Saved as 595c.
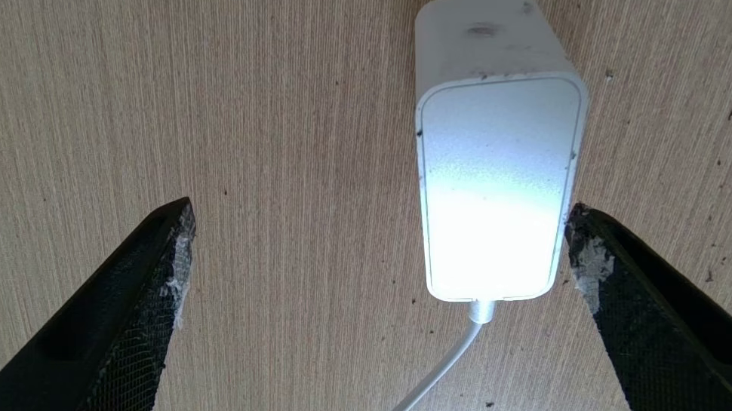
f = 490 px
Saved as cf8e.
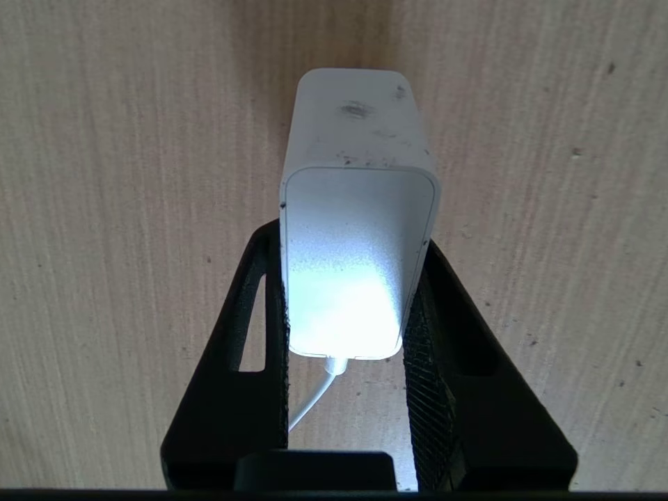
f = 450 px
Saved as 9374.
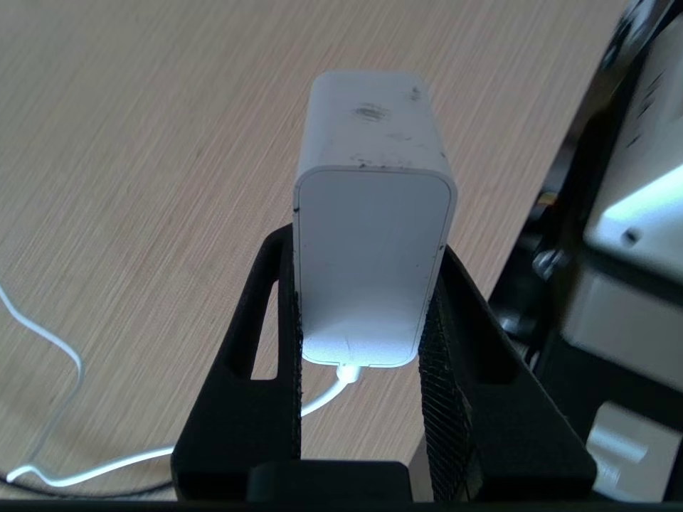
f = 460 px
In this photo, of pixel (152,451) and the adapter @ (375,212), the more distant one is pixel (152,451).
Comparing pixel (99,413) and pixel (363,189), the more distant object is pixel (99,413).
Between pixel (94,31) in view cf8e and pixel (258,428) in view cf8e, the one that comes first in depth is pixel (258,428) in view cf8e.
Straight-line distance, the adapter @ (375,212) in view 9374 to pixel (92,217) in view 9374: 27.6 centimetres.
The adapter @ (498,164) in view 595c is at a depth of 9.0 centimetres.
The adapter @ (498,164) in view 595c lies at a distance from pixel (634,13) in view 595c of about 7.1 centimetres.
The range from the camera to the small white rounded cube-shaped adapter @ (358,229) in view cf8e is 9.1 centimetres.
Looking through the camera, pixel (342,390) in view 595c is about 18.1 centimetres away.
